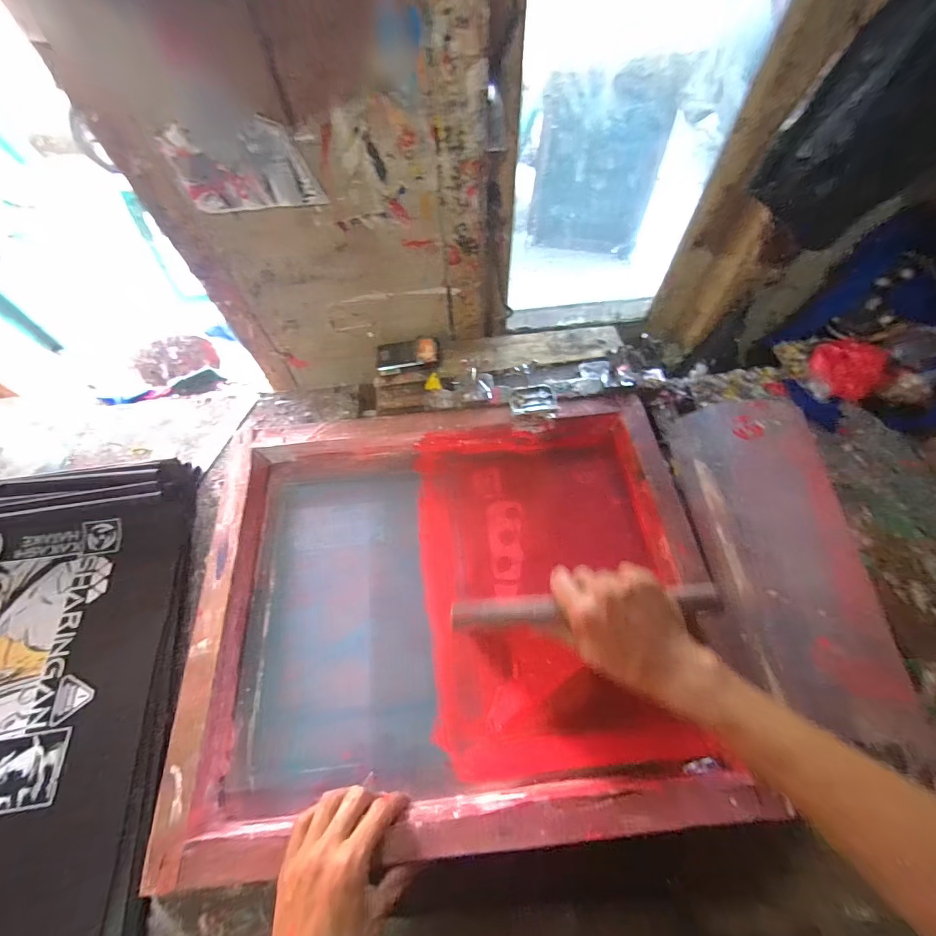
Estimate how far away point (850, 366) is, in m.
0.568
